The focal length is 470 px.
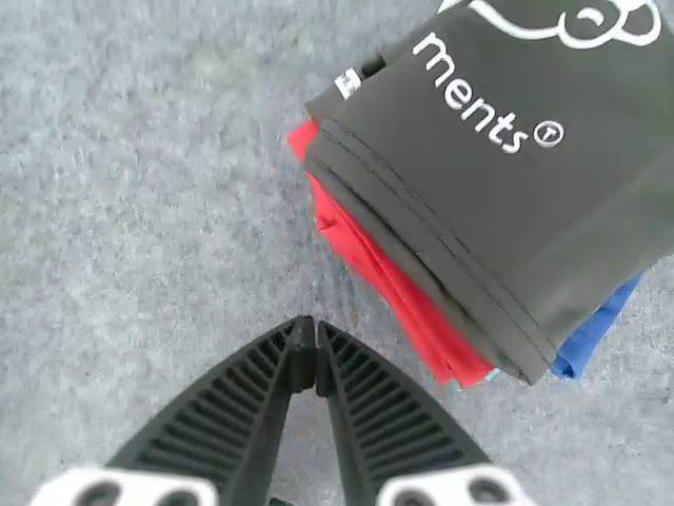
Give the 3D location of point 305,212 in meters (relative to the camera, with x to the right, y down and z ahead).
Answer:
(-0.024, -0.023, 0.268)

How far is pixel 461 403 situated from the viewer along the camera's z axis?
0.918ft

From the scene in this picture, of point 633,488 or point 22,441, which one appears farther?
point 633,488

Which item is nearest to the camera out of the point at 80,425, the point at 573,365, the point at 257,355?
the point at 257,355

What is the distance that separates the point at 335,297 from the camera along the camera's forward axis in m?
0.272

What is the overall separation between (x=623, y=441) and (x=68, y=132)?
36.7 centimetres

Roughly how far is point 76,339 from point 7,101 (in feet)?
0.435

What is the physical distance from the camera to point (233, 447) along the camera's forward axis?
8.6cm

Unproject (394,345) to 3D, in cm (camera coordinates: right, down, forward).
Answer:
(2.7, 5.3, 27.5)

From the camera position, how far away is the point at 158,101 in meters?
0.259

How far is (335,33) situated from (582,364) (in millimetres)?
217

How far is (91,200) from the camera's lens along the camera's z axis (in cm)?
25.9

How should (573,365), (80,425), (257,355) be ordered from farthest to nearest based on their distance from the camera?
(80,425)
(573,365)
(257,355)

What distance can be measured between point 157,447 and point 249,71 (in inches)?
8.82

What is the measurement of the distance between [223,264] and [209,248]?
1.2 centimetres

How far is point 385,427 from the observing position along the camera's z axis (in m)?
0.091

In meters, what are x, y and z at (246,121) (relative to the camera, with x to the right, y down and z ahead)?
(-0.056, -0.073, 0.263)

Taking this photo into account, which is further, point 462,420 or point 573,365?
point 462,420

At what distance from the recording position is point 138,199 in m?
0.261

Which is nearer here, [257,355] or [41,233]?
[257,355]

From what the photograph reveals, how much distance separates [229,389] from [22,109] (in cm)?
23.8

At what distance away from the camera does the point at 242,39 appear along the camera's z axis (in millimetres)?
261

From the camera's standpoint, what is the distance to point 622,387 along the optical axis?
28.9 centimetres
